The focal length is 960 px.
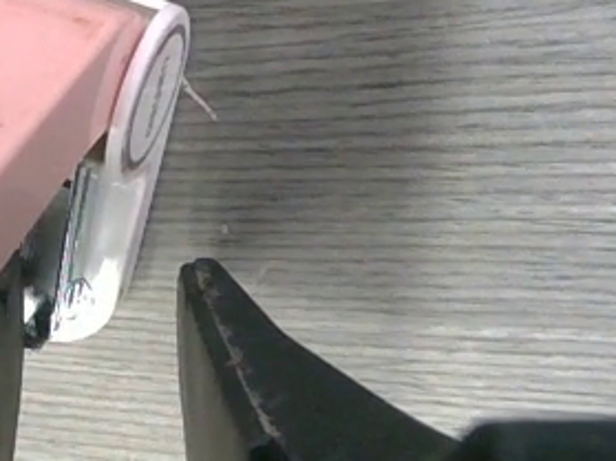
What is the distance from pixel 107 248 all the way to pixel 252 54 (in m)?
0.04

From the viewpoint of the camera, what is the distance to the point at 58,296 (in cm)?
14.6

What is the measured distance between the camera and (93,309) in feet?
0.50

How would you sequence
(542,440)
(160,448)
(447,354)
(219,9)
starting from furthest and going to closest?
(160,448) > (447,354) > (219,9) > (542,440)

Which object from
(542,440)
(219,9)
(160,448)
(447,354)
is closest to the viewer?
(542,440)

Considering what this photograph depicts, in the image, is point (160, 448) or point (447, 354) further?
point (160, 448)

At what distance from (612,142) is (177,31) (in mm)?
59

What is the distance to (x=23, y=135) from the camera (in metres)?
0.09

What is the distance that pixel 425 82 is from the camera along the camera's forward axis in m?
0.14

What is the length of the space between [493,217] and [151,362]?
6.4cm

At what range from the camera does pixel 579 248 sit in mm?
143

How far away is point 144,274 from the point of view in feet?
0.52

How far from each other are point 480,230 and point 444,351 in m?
0.02

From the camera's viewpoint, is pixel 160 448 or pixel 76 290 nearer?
pixel 76 290

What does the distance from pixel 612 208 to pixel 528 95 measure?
20mm

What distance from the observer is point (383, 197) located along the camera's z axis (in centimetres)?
14.4

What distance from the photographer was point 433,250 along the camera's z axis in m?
0.15

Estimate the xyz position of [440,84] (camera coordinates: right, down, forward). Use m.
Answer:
(0.017, -0.020, 0.135)

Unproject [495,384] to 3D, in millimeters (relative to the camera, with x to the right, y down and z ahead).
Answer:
(28, 23, 156)

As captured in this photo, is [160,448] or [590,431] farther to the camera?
[160,448]

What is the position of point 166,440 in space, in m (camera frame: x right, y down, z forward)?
(-0.026, 0.038, 0.176)

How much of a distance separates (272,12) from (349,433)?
0.232 ft

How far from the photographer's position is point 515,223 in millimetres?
143
